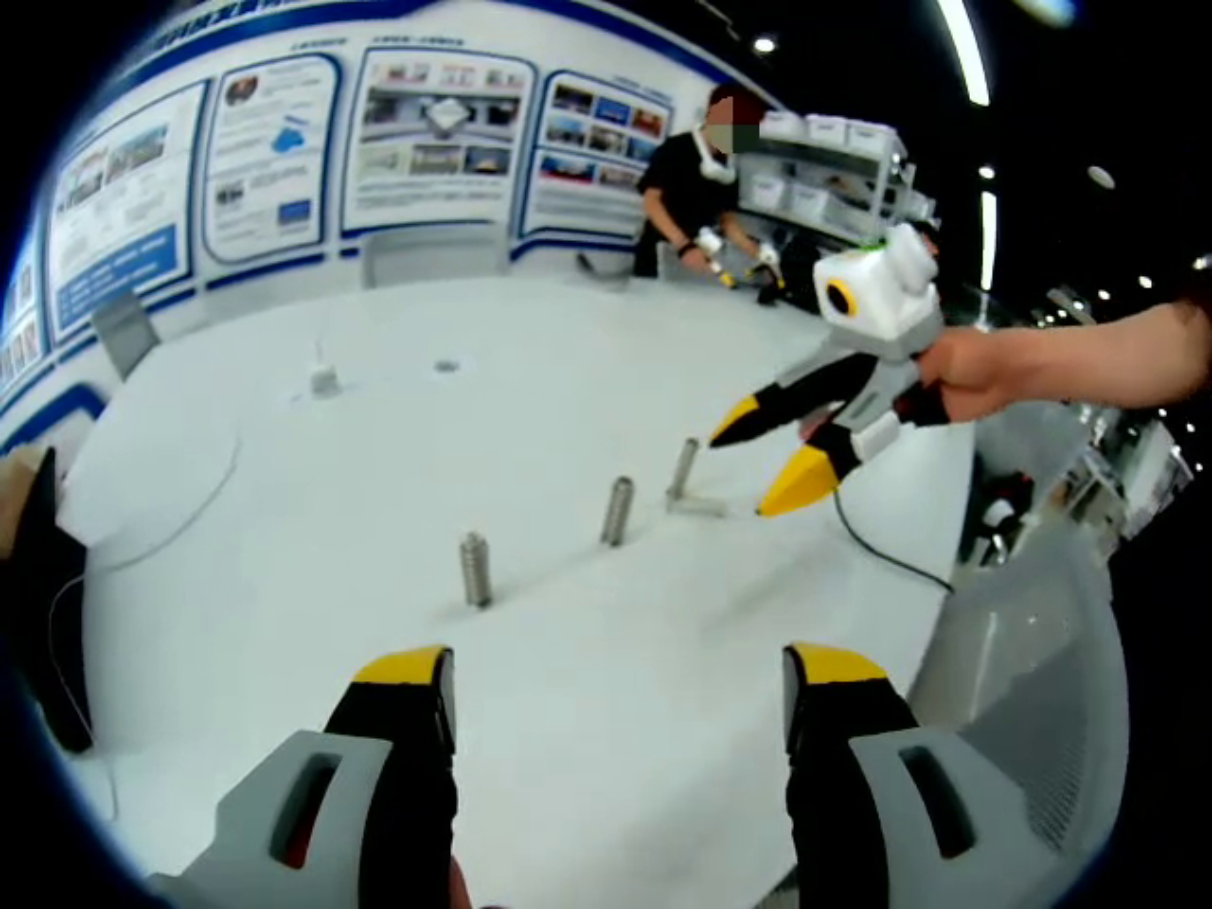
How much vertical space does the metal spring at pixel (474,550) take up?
5.7 cm
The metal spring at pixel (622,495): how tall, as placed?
5.2 cm
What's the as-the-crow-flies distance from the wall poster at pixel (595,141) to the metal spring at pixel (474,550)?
255.3 cm
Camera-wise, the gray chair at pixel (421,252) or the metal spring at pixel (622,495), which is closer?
The metal spring
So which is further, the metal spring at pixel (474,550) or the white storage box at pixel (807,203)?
The white storage box
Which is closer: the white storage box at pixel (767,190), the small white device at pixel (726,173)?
The small white device
